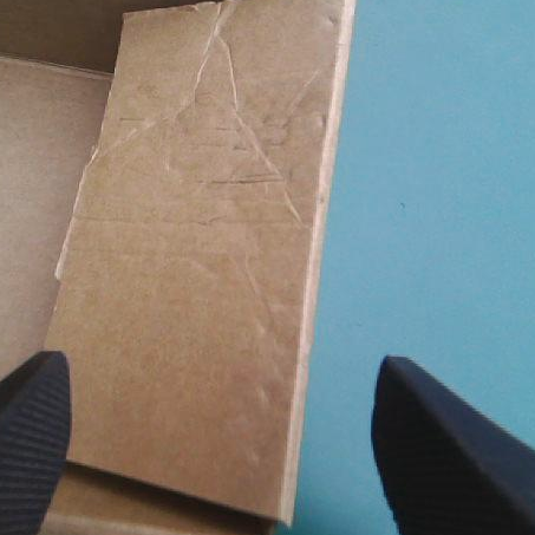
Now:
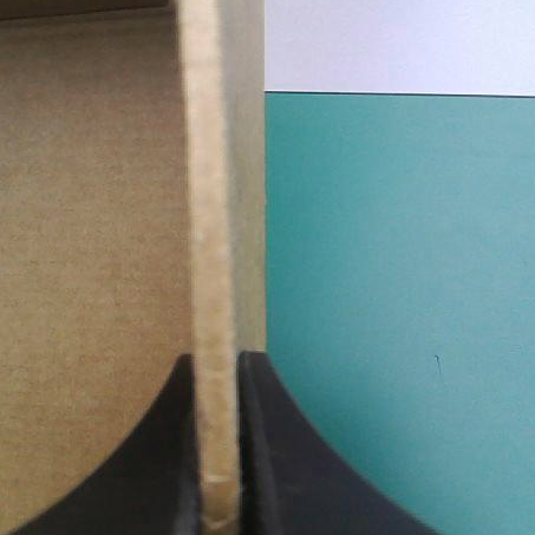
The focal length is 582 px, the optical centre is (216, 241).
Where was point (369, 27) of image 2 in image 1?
out of view
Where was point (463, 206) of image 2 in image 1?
[455, 23]
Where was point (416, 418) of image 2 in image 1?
[366, 280]
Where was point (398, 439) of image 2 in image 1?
[341, 304]
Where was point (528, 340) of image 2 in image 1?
[508, 201]
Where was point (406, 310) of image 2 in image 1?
[370, 144]
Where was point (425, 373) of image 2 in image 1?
[384, 226]
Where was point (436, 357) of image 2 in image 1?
[399, 208]
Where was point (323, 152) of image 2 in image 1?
out of view
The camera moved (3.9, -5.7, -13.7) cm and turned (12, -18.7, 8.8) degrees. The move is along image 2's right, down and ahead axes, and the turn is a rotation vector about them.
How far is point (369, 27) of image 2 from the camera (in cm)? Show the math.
Same point in image 1: out of view, so can't triangulate
Estimated depth ≈ 52.6 cm
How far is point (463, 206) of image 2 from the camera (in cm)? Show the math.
Same point in image 1: (455, 23)
Lens distortion: small
Without the rotation = (455, 23) rotated by (-12, 18.7, -8.8) degrees = (658, 72)
Parallax in x = 658 - 463 = 195 px
Pixels from centre = 658 - 216 = 442 px
Depth = (focal length · move right - pixels from centre · move ahead) / parallax = (582 · 3.9 - 442 · (-13.7)) / 195 = (2269.8 - (-6055.4)) / 195 = 8325.2 / 195 = 42.7 cm
